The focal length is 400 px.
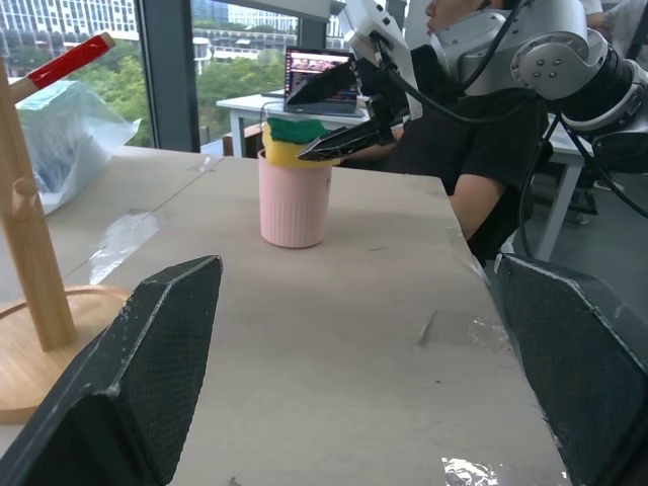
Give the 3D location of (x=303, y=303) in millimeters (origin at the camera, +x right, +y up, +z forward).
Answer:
(-17, -48, 332)

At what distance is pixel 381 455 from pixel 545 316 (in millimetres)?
166

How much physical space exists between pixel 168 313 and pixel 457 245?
41.8 centimetres

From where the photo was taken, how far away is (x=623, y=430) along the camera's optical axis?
0.06 m

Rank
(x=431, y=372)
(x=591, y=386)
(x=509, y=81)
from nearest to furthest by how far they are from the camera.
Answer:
(x=591, y=386)
(x=431, y=372)
(x=509, y=81)

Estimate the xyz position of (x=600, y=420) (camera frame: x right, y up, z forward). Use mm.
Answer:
(45, -28, 64)

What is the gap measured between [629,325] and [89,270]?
38.9 centimetres

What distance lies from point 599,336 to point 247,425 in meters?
0.20

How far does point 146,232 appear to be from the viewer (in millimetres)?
428

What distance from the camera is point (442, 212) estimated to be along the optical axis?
539mm

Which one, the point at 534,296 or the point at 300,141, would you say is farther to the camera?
the point at 300,141

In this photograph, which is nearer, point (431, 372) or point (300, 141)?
point (431, 372)

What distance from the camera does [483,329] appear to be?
31.7 centimetres

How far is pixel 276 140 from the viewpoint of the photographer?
36.0cm

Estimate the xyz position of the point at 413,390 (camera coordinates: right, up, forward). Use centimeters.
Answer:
(5.8, -9.4, 25.7)

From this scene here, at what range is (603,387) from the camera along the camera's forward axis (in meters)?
0.06

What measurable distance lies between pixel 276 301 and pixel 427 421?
15.1cm

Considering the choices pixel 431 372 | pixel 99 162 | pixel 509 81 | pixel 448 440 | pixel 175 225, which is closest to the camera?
pixel 448 440

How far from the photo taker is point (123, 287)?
1.101ft

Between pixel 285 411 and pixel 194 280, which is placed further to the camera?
pixel 285 411

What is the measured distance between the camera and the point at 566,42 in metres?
0.29

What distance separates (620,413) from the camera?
0.06 meters

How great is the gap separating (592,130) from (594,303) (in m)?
0.35
